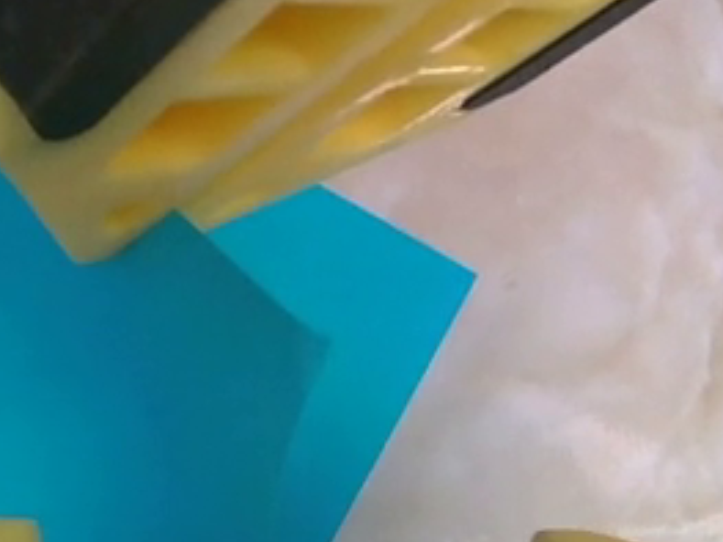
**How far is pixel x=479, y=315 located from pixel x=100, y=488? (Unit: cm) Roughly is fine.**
roughly 5 cm

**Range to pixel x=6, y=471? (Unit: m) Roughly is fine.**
roughly 0.13 m

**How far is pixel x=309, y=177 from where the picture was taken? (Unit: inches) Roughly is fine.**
roughly 4 in

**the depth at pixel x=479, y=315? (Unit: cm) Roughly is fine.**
roughly 15 cm

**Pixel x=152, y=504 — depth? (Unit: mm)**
roughly 135 mm

